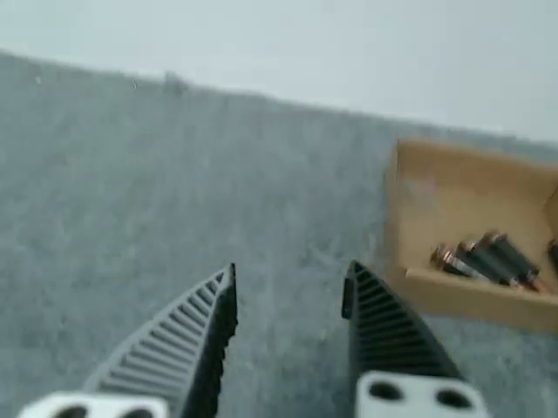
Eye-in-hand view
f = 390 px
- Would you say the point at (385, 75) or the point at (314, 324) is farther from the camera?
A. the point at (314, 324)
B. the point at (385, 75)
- B. the point at (385, 75)
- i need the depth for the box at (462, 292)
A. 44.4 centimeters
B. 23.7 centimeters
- B. 23.7 centimeters
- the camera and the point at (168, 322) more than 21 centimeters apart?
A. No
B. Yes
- A. No
